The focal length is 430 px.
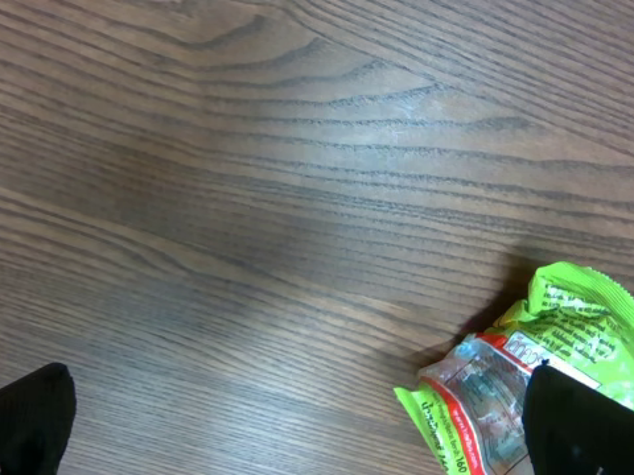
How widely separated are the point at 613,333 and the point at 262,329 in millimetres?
180

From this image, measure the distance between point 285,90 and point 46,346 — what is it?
192 millimetres

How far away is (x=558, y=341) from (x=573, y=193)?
8.3 cm

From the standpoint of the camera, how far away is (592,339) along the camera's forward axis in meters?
0.22

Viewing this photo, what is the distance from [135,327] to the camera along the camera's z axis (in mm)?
234

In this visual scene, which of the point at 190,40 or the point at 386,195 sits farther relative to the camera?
the point at 386,195

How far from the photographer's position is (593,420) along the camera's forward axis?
2.83 inches

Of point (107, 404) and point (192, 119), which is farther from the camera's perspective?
point (107, 404)

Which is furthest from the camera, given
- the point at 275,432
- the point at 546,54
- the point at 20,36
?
the point at 275,432

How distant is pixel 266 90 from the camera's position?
0.697ft

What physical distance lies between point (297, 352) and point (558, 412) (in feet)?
0.59

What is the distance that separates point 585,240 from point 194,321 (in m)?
0.23

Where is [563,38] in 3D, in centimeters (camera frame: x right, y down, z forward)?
(12.4, -10.1, 22.2)

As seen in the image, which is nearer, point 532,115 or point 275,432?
point 532,115

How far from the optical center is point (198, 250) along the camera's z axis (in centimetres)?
22.7

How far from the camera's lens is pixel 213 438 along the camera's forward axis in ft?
0.84

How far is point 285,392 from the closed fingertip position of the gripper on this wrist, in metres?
0.17

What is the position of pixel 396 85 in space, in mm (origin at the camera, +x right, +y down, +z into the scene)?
(40, -77, 219)

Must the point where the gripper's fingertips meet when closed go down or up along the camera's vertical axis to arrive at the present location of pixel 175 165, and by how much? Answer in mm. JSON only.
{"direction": "up", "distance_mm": 71}

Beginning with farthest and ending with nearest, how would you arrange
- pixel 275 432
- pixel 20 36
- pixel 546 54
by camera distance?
pixel 275 432 → pixel 546 54 → pixel 20 36

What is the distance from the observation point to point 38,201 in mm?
213

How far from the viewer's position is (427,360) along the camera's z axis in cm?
25.7

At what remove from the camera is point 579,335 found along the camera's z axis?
0.712 feet

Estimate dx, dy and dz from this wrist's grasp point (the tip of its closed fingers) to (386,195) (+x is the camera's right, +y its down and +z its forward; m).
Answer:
(0.043, -0.056, 0.137)

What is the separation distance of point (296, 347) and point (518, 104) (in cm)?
17.7

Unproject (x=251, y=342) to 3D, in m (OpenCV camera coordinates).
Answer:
(-0.038, 0.060, 0.243)

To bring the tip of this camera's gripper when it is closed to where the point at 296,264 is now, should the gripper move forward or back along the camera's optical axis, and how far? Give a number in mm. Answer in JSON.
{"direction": "forward", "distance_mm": 140}
